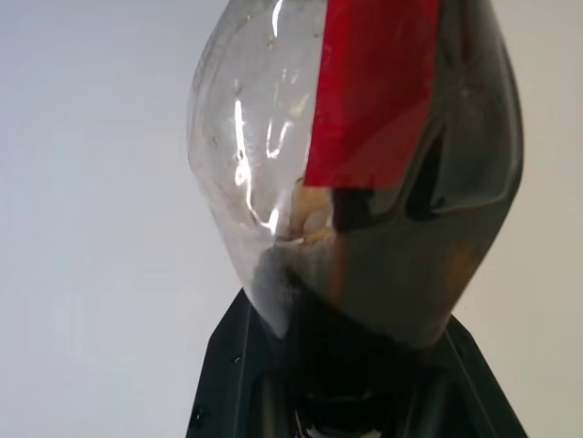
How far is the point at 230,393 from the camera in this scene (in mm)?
60

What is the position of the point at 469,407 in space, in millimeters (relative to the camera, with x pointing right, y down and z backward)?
(30, 32, -62)

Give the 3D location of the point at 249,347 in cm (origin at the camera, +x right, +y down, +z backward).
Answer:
(-0.8, 2.3, -6.7)

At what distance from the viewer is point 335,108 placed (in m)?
0.077

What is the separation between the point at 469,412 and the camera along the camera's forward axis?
0.061 m

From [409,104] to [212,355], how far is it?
2.55 inches

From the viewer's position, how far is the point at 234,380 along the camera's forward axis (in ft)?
0.203

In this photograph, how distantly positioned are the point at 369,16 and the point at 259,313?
0.058m

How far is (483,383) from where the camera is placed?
0.064 metres

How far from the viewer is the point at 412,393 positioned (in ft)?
0.220

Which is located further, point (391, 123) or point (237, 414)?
point (391, 123)

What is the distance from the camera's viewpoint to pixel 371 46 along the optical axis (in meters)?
0.073

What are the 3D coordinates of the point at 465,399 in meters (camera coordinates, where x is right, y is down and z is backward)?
(0.030, 0.031, -0.063)

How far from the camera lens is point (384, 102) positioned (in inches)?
3.05

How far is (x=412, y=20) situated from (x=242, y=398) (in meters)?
0.074

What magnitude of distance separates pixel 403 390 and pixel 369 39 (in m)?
0.067

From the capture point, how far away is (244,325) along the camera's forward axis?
7.1cm

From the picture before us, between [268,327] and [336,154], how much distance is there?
38 millimetres
